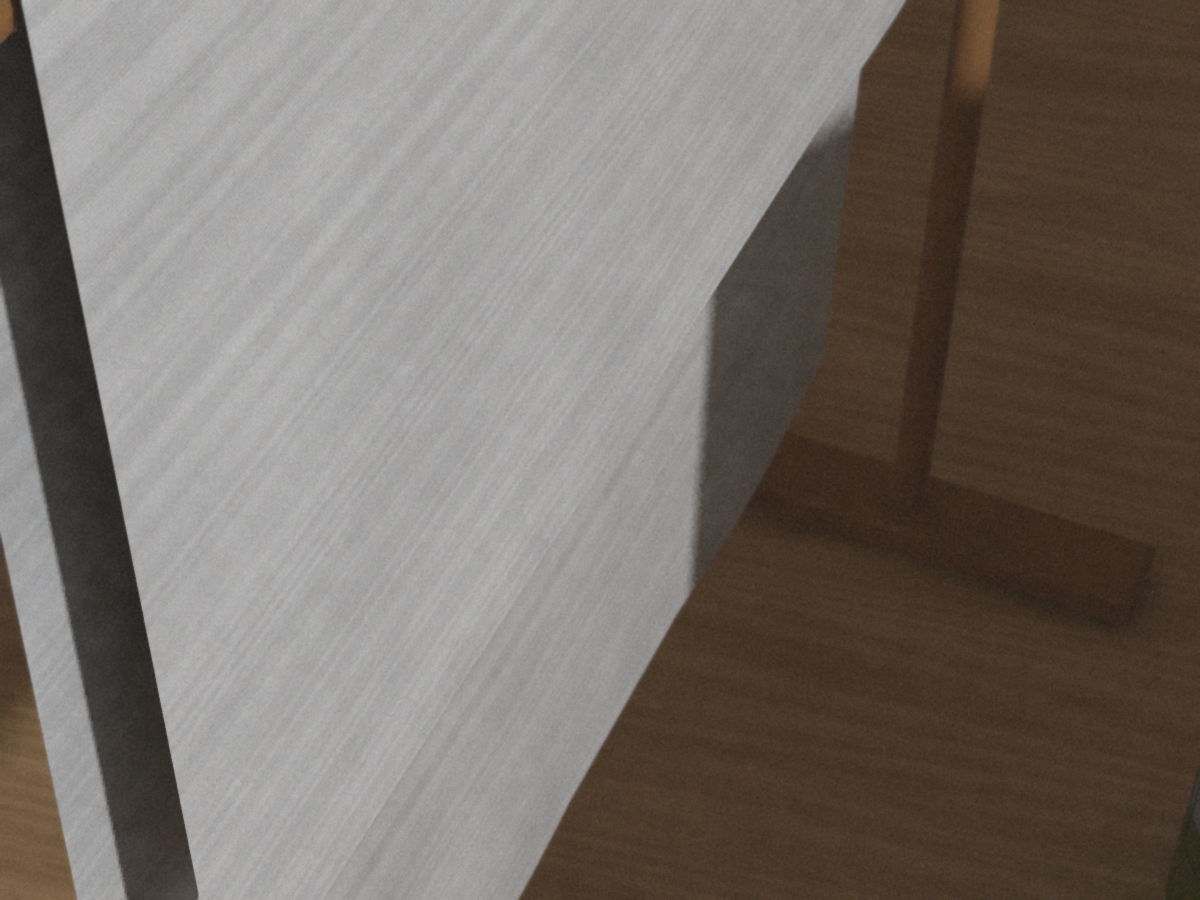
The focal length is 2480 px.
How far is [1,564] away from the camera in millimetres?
808

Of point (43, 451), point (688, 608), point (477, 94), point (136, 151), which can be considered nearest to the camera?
point (136, 151)

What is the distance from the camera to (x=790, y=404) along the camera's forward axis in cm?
68.1

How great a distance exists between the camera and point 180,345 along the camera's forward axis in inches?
11.23

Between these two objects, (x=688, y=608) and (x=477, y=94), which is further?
(x=688, y=608)

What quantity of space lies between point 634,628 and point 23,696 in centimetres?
25.4

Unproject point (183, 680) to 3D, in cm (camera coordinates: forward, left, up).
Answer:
(31.1, 5.2, -2.9)

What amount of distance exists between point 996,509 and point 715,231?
0.366 meters

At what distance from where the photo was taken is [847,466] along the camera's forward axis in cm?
82.8

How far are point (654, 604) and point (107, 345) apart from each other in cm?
35.1

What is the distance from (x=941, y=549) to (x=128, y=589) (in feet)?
1.647

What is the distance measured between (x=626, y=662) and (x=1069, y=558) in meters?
0.244

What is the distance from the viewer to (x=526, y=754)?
54.2 centimetres

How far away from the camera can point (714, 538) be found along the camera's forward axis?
2.116 ft

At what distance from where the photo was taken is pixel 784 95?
0.488 m

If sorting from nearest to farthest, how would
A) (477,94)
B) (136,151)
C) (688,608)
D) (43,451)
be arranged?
(136,151), (43,451), (477,94), (688,608)

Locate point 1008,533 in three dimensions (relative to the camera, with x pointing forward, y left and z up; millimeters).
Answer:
(807, -133, -27)

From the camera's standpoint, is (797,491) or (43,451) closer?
(43,451)

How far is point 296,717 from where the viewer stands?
348 mm

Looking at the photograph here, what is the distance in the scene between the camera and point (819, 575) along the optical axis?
0.809m

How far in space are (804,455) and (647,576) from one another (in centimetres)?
24.5

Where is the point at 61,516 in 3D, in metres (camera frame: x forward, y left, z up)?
(0.310, 0.067, -0.008)
